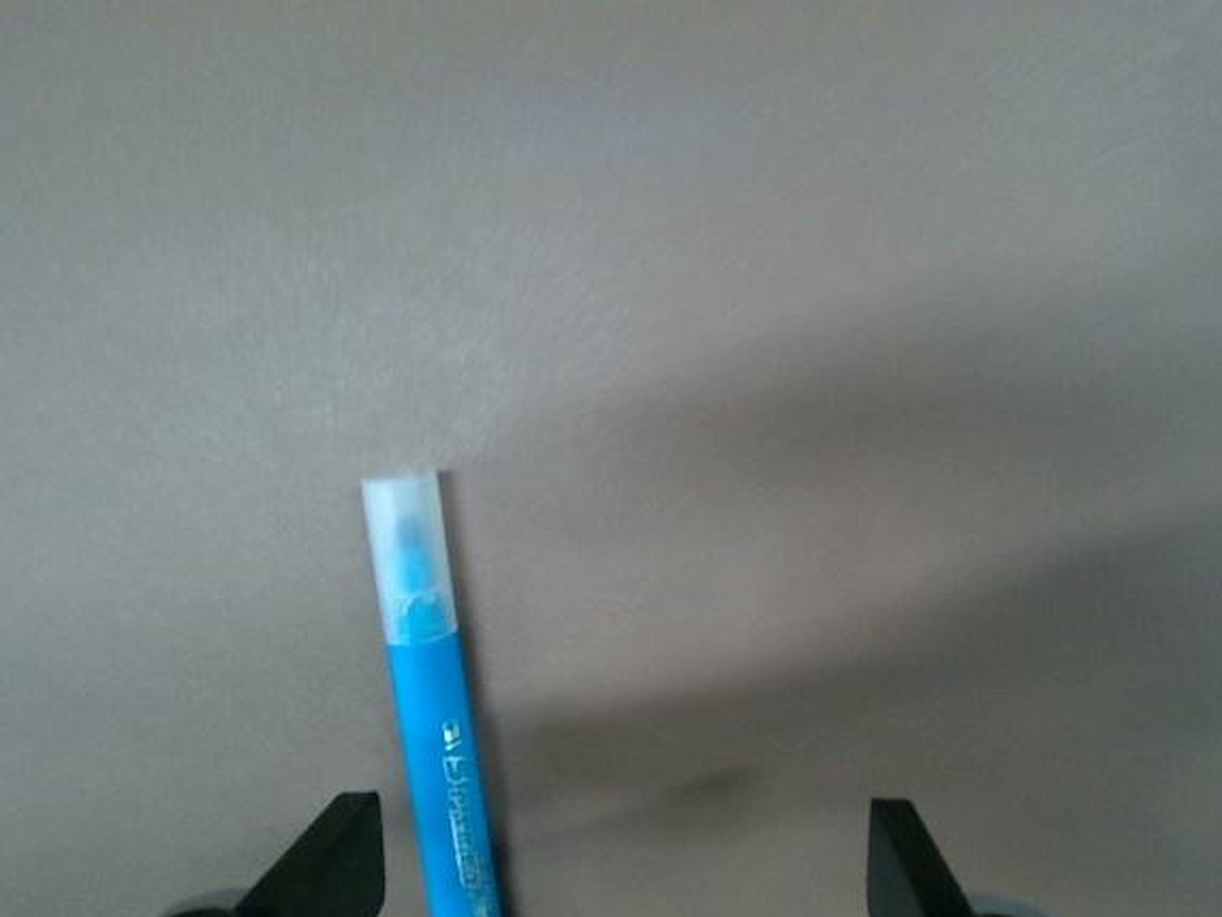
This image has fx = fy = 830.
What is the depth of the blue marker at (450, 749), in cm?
17.5
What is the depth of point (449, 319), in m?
0.18
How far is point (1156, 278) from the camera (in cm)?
17.0
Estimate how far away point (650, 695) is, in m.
0.19
